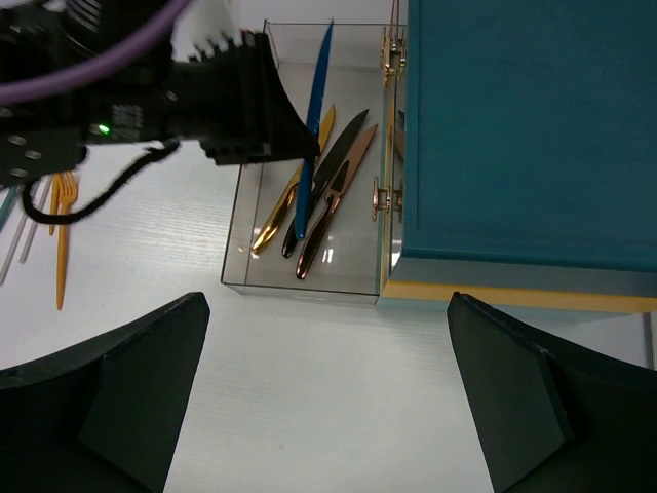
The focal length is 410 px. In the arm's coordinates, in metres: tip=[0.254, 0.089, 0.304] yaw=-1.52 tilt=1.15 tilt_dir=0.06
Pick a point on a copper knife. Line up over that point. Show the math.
Copper knife: pixel (339, 187)
Going straight down, the gripper lands at: (337, 345)
Offset right in the picture ≈ 0.004 m
Offset up in the picture ≈ 0.184 m
Picture right, in the arm's axes = (cos(yaw), sin(yaw)) = (cos(-1.52), sin(-1.52)) = (0.051, -0.999)
Picture up, in the arm's axes = (-sin(yaw), cos(yaw)) = (0.999, 0.051)
Move = offset right * picture right + offset up * picture up = 0.004 * (0.051, -0.999) + 0.184 * (0.999, 0.051) = (0.184, 0.005) m
Target = tip + move = (0.254, 0.089) + (0.184, 0.005) = (0.438, 0.094) m
Distance to move = sqrt(0.184^2 + 0.005^2) = 0.184 m
Already lined up (within 0.02 m)? 0.184 >= 0.02, so no
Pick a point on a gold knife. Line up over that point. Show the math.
Gold knife: pixel (270, 230)
Going straight down, the gripper lands at: (337, 345)
Offset right in the picture ≈ -0.077 m
Offset up in the picture ≈ 0.132 m
Picture right, in the arm's axes = (cos(yaw), sin(yaw)) = (cos(-1.52), sin(-1.52)) = (0.051, -0.999)
Picture up, in the arm's axes = (-sin(yaw), cos(yaw)) = (0.999, 0.051)
Move = offset right * picture right + offset up * picture up = -0.077 * (0.051, -0.999) + 0.132 * (0.999, 0.051) = (0.128, 0.084) m
Target = tip + move = (0.254, 0.089) + (0.128, 0.084) = (0.382, 0.173) m
Distance to move = sqrt(0.128^2 + 0.084^2) = 0.153 m
Already lined up (within 0.02 m)? 0.153 >= 0.02, so no
